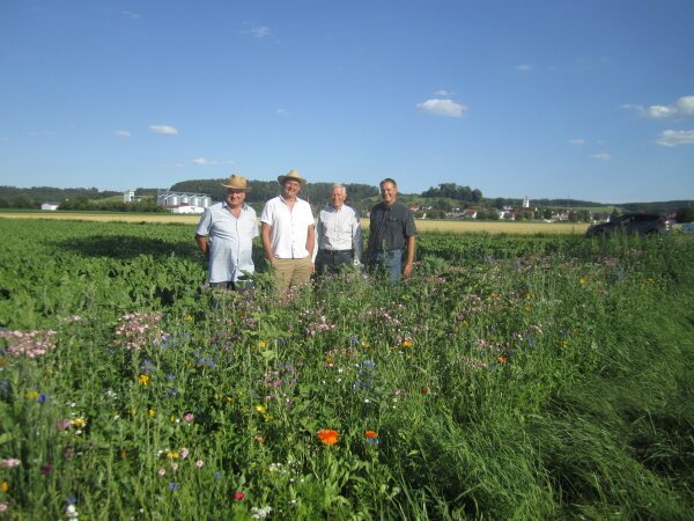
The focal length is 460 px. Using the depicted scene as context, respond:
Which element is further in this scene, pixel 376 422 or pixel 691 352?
pixel 691 352

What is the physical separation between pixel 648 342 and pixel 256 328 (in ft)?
12.2

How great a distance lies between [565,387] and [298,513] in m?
2.44

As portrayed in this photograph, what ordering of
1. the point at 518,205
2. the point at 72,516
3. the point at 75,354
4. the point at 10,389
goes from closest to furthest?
the point at 72,516 → the point at 10,389 → the point at 75,354 → the point at 518,205

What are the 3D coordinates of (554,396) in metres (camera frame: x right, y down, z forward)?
(1.59, 1.04, 3.51)

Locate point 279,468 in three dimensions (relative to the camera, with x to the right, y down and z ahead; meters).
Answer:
(-0.35, 1.07, 2.37)

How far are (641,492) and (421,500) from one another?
106cm

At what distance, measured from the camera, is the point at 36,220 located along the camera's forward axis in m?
40.7

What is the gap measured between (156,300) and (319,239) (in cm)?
288

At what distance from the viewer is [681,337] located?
4488mm

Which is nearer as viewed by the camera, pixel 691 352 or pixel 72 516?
pixel 72 516

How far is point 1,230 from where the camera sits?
24594 mm

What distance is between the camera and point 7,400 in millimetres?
2312

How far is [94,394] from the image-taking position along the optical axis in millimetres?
2516

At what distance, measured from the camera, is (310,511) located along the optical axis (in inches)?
82.8

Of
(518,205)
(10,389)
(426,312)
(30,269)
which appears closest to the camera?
(10,389)

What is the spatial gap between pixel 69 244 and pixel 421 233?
21.8 metres

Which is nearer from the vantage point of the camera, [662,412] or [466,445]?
[466,445]

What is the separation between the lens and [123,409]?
2.55 metres

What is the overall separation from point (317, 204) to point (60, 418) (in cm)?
521

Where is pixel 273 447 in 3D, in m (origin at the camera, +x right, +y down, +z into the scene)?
(-0.41, 1.04, 2.54)

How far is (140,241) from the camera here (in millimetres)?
17422

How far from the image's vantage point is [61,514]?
1.78m
